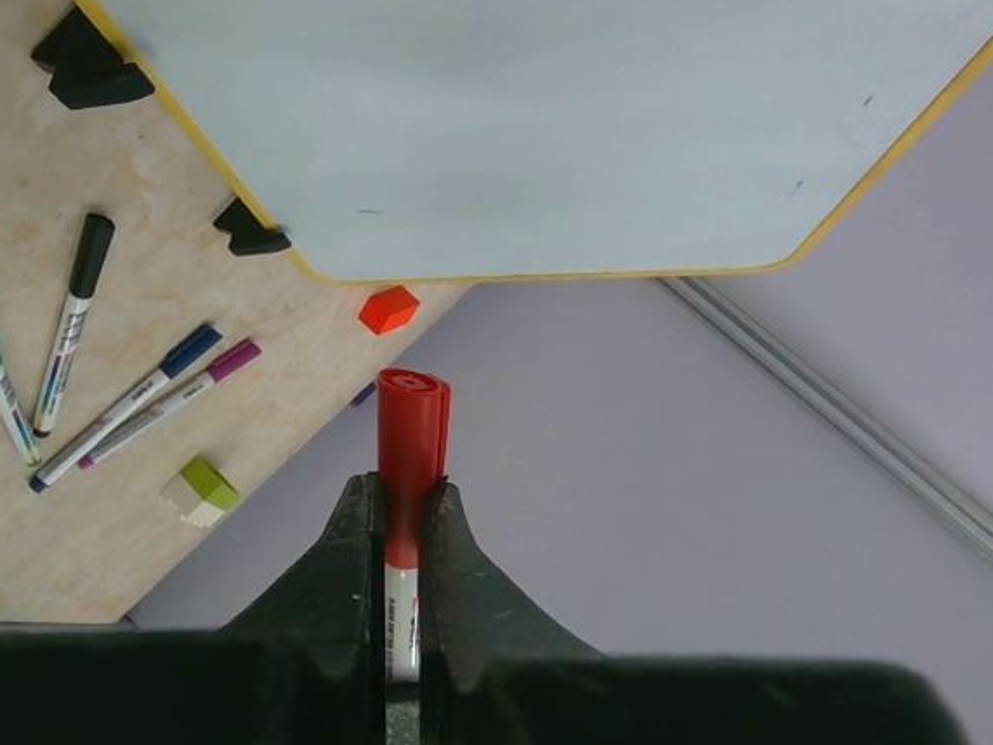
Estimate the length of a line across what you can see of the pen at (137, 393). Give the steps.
Physical size ~ 14.1 cm
Endpoints: (30, 486), (214, 328)
Apparent size = sqrt((214 - 30)**2 + (486 - 328)**2) = 243 px
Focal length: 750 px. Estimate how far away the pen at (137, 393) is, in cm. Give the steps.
Depth = focal length * physical size / apparent size = 750 * 14.1 / 243 = 43.5 cm
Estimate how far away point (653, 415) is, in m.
0.85
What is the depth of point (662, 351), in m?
0.88
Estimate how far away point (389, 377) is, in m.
0.14
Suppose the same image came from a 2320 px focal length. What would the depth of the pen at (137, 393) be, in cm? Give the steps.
Depth = focal length * physical size / apparent size = 2320 * 14.1 / 243 = 134.6 cm
